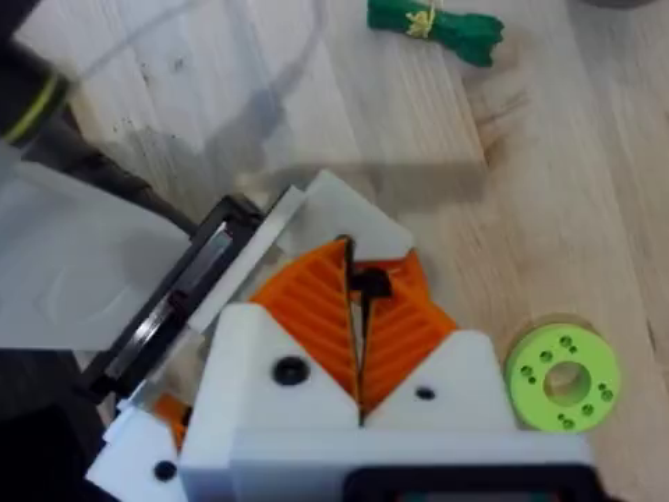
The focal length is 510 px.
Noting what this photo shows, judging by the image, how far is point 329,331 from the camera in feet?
0.51

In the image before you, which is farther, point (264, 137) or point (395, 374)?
point (264, 137)

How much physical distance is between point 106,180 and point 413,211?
0.795 feet

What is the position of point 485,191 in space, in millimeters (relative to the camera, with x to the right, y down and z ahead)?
(118, -46, 395)

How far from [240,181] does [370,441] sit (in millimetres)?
312

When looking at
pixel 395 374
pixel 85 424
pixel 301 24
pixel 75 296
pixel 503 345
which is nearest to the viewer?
pixel 395 374

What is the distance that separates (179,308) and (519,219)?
0.936ft

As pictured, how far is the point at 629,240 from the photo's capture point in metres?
0.40

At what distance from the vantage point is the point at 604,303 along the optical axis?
0.41 metres

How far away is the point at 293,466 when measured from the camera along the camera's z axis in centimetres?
10.5

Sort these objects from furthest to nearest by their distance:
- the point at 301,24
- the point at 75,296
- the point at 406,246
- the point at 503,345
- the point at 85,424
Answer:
1. the point at 85,424
2. the point at 503,345
3. the point at 301,24
4. the point at 406,246
5. the point at 75,296

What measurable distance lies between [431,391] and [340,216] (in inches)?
4.29

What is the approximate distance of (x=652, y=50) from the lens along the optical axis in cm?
38.0

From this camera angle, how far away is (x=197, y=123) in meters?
0.39

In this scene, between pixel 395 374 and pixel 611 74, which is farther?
pixel 611 74

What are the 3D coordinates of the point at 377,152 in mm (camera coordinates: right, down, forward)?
(33, -76, 391)

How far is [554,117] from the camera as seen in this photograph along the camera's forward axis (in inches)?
15.23

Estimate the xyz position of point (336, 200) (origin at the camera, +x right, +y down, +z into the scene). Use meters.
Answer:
(0.001, -0.022, 0.221)

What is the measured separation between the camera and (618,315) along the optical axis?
40.8 centimetres

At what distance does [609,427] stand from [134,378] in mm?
385

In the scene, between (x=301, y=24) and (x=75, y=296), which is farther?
(x=301, y=24)

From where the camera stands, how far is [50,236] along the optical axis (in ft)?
0.52
